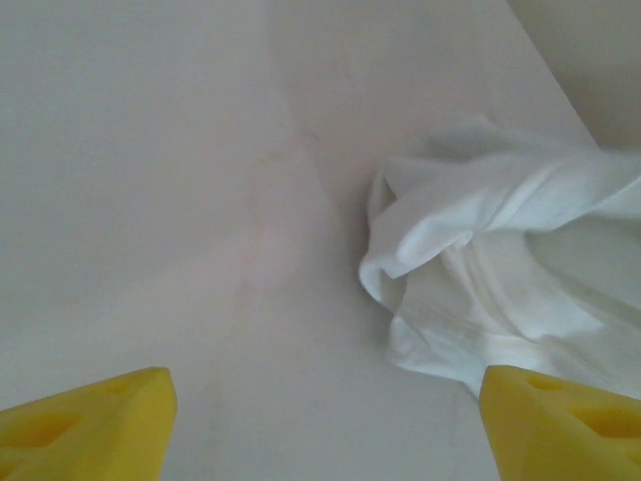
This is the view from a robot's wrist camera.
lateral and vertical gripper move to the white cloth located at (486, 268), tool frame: Right by 9 cm, down by 4 cm.
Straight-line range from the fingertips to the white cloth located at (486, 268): 16 cm.
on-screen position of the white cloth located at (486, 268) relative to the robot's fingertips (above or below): Above.
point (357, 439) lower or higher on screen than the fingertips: Lower.
